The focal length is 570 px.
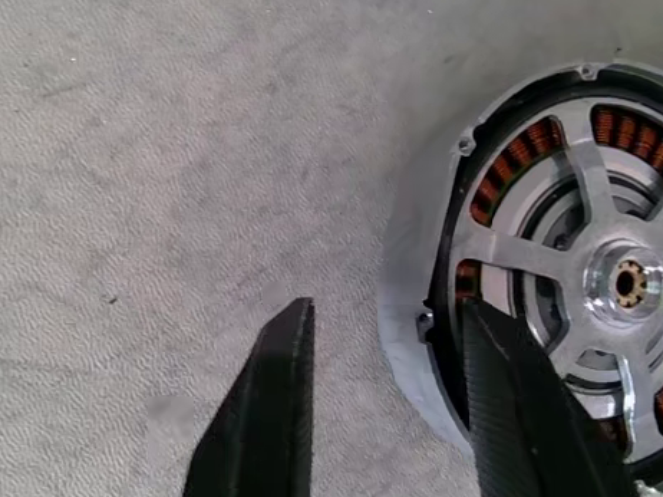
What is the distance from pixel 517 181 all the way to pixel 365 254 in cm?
3.9

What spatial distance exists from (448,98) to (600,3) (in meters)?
0.06

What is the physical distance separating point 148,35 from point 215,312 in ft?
0.20

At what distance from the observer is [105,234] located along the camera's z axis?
11.7 cm

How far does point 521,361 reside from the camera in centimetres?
8.0

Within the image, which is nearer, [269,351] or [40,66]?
[269,351]

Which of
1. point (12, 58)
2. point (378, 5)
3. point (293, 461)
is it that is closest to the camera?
point (293, 461)

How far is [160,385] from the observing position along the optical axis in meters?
0.12

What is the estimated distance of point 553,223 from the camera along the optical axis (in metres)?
0.12

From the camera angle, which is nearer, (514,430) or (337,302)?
(514,430)

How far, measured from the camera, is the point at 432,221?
0.11 m

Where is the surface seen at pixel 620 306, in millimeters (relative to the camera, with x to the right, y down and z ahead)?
(59, 12, 116)

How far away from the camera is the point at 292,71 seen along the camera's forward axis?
13.1cm

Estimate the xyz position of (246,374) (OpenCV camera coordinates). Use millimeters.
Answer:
(-12, 17, 78)

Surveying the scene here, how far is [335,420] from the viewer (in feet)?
0.43

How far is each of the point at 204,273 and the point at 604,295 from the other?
0.08 meters

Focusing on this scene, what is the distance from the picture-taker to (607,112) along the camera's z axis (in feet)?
0.41
